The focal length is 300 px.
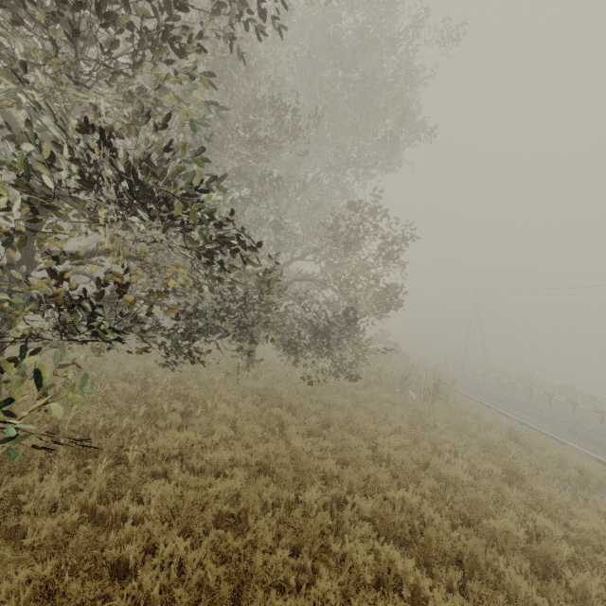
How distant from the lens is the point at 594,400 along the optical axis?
76.5 ft

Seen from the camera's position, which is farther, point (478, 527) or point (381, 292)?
point (381, 292)

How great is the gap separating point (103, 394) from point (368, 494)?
7.38 metres

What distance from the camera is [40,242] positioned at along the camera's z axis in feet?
10.3

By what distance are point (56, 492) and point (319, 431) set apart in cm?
643

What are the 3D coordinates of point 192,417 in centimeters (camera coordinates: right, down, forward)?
(-309, 320, 849)

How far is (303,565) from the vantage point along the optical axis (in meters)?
4.40

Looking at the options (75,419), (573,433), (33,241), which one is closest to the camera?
(33,241)

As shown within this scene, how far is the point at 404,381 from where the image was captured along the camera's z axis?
55.3 ft

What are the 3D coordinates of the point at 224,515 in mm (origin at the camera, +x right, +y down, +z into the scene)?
(-1311, 3568, 5086)

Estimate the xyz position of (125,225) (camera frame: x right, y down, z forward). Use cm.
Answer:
(-227, -98, 387)

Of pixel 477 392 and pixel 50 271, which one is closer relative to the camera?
pixel 50 271

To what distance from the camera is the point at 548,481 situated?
8.15 meters

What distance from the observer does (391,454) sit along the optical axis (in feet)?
26.6

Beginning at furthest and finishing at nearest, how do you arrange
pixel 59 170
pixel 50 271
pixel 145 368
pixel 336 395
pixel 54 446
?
pixel 336 395, pixel 145 368, pixel 54 446, pixel 50 271, pixel 59 170

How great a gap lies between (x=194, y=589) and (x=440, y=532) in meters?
3.96

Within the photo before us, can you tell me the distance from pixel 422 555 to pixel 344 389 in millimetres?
10335

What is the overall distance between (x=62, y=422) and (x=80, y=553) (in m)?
4.24

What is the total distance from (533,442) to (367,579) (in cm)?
1080

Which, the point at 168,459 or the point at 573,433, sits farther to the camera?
the point at 573,433

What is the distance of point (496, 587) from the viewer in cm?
485

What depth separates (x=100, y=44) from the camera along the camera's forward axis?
2.96m

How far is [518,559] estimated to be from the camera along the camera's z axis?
509 cm
